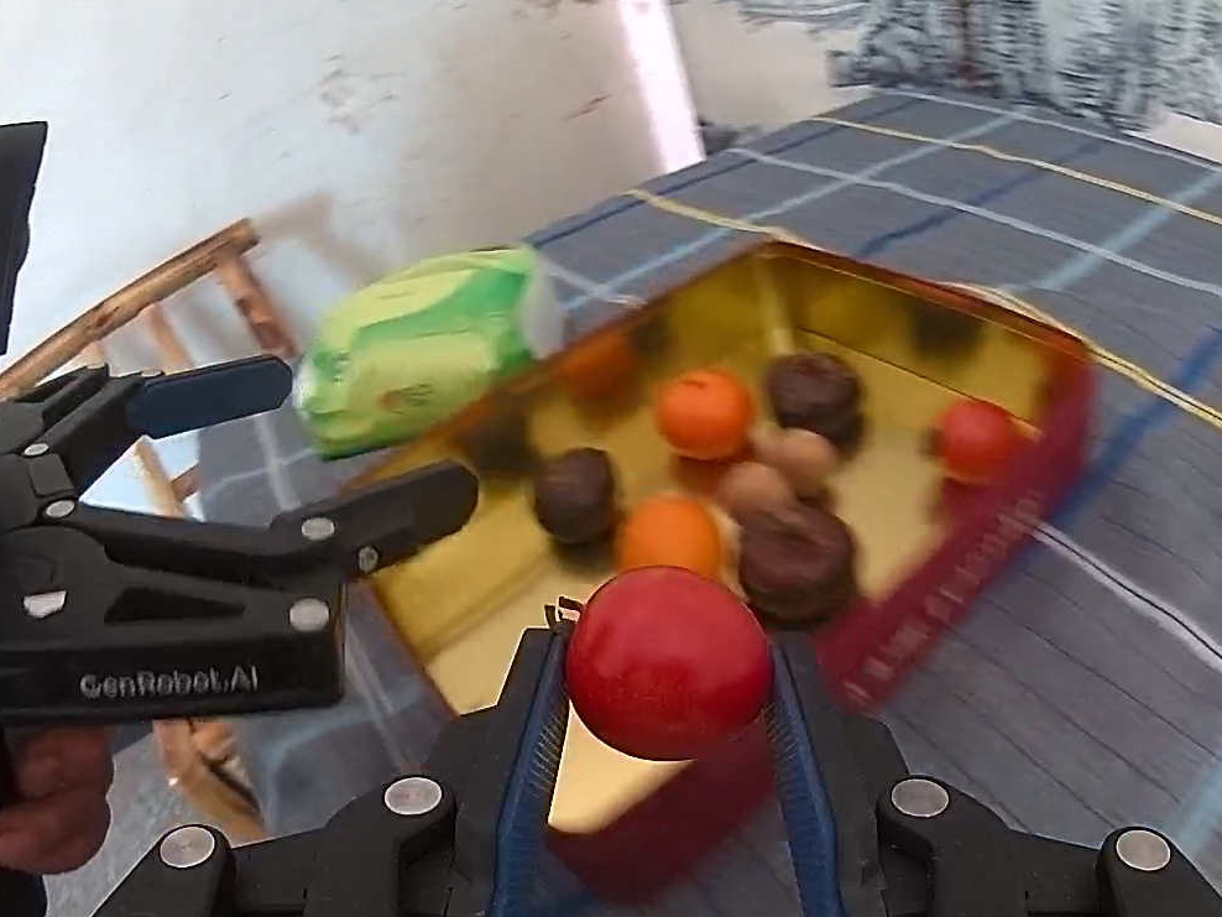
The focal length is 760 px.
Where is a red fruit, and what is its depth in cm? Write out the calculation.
Position in the image: (668, 666)
Opposite edges: (633, 756), (704, 578)
Size in the image = √((704 − 633)² + (756 − 578)²) = 192 px
True size ≈ 2.9 cm
Depth = focal length × true size ÷ size in the image = 760 × 2.9 ÷ 192 = 11.5 cm
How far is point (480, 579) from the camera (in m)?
0.290
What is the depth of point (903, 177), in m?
0.519
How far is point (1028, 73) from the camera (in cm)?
65.2
